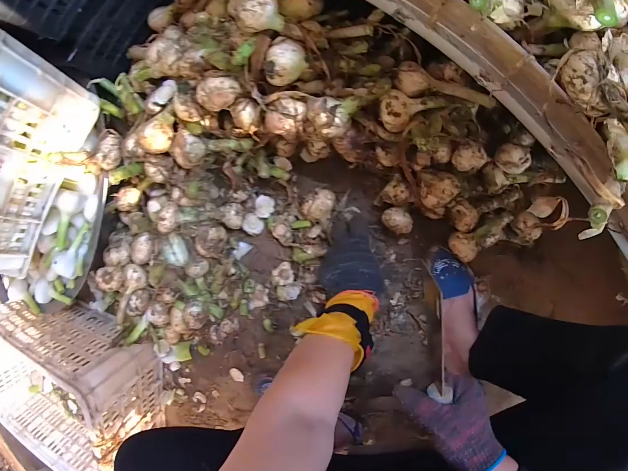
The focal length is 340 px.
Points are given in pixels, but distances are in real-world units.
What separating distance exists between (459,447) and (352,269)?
0.302 meters

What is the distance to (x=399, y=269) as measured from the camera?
0.593 meters

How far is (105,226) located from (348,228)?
0.538 m

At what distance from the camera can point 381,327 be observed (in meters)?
0.607

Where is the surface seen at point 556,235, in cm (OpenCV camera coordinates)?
(44.8, -1.6, 50.7)

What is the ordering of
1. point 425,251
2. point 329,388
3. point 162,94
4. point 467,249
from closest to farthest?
1. point 329,388
2. point 162,94
3. point 467,249
4. point 425,251

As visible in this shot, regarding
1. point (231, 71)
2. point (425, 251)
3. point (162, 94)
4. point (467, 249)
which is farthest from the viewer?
point (425, 251)

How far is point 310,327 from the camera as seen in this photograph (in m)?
0.411

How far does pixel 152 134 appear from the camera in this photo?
0.440 m

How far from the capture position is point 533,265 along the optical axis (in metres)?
0.534

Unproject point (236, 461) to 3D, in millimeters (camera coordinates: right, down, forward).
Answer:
(-69, 176, 219)

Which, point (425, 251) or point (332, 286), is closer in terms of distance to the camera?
point (332, 286)

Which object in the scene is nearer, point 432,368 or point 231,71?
point 231,71

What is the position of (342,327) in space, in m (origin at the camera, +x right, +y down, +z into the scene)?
(0.035, 0.115, 0.408)

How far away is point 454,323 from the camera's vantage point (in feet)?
1.661

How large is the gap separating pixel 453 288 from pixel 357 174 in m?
0.261

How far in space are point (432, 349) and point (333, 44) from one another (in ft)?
1.840

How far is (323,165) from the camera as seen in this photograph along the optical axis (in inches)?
23.05

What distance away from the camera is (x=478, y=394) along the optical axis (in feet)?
0.902

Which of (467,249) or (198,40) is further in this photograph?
(467,249)

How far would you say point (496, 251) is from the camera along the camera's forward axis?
0.556m

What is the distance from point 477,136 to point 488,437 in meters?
0.428

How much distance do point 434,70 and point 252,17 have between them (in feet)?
0.835
